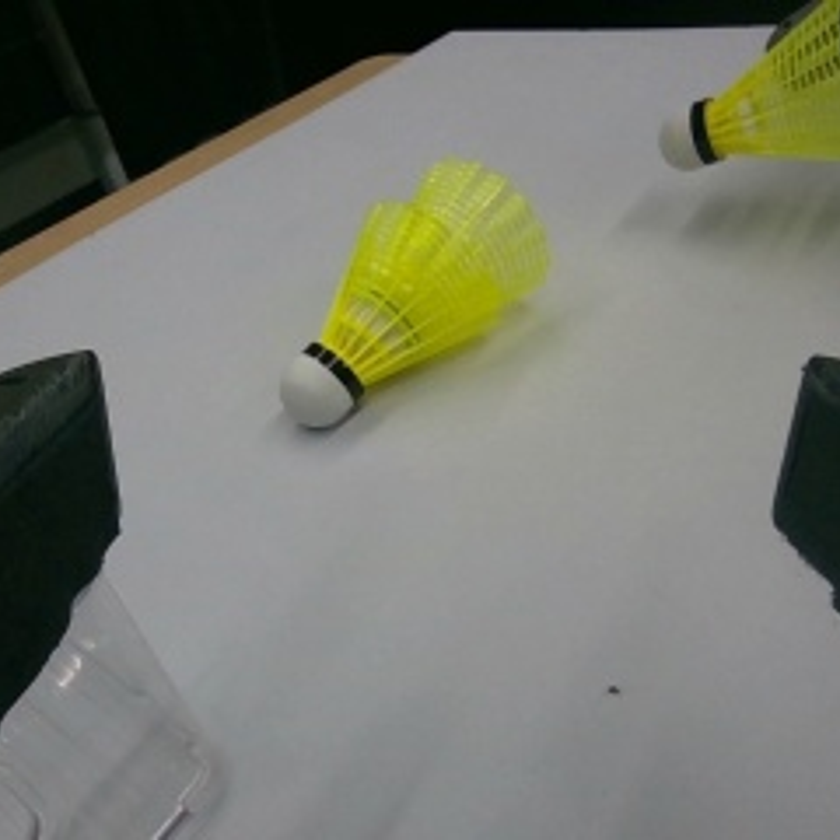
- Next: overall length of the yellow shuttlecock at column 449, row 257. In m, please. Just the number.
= 0.104
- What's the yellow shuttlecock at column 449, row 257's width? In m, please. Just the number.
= 0.051
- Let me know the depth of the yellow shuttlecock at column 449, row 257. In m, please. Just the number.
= 0.267
